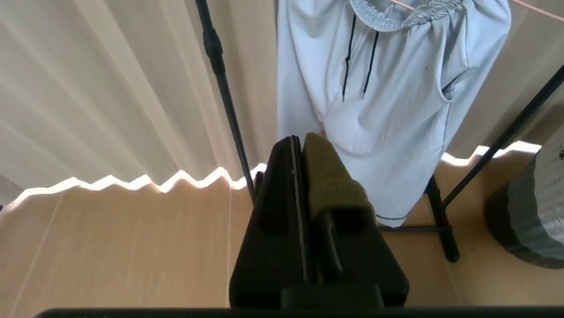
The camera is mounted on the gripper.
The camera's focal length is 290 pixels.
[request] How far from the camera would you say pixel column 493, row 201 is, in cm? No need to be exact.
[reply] Depth: 113 cm.
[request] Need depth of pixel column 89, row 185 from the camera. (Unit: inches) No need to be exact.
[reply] The depth is 52 in.
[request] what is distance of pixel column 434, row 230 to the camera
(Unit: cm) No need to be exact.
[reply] That's 113 cm.
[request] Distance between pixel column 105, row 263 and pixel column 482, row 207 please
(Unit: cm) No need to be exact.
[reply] 157 cm
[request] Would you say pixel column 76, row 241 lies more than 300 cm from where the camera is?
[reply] no
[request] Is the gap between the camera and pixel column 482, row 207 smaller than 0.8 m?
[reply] no
